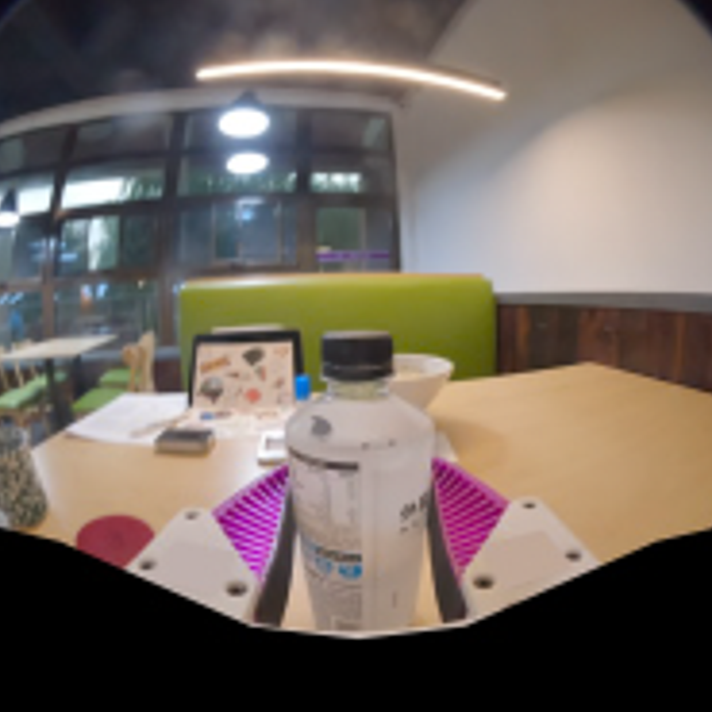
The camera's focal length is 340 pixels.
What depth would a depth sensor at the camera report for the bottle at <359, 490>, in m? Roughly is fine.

0.1

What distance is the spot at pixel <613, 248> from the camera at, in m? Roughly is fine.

0.8

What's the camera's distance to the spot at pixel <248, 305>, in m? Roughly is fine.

1.2

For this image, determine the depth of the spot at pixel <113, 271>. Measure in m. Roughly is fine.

2.4

